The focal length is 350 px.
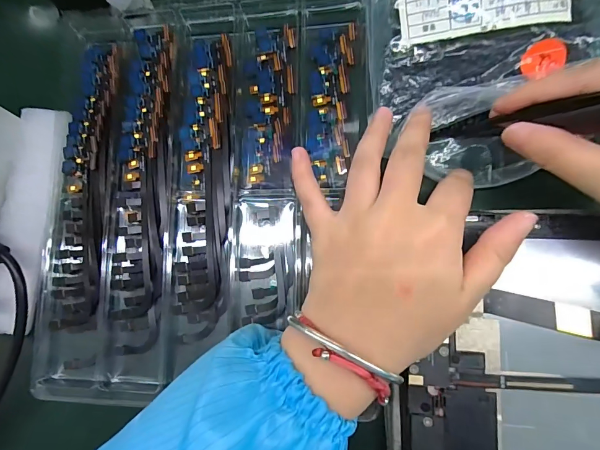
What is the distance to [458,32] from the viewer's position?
0.752 ft

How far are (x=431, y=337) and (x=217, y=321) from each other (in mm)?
126

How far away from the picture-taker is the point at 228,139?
0.228 metres

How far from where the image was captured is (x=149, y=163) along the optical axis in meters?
0.225

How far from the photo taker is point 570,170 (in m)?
0.178

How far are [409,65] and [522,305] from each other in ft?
0.505

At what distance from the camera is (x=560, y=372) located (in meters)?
0.190

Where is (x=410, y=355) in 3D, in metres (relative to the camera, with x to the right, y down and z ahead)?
(0.050, 0.061, 0.164)

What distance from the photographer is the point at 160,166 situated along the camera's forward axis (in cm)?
22.4

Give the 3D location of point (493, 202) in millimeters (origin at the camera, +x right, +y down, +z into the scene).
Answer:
(117, -13, 230)

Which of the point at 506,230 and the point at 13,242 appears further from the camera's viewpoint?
the point at 13,242

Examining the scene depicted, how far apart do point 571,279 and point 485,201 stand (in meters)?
0.061

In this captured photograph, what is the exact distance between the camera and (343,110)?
0.240 meters

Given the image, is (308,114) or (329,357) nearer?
(329,357)

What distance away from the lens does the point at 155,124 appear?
9.04 inches

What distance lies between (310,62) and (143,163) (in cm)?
13.1

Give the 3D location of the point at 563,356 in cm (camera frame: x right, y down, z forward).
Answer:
(13.5, 6.8, 19.2)

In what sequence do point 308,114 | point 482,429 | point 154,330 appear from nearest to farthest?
point 482,429, point 154,330, point 308,114

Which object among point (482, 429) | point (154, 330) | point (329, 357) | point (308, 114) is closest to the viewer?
point (329, 357)

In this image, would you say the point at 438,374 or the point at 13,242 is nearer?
the point at 438,374

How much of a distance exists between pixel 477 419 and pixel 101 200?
0.252 m

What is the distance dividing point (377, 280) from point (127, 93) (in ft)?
0.661

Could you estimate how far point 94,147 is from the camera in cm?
22.9
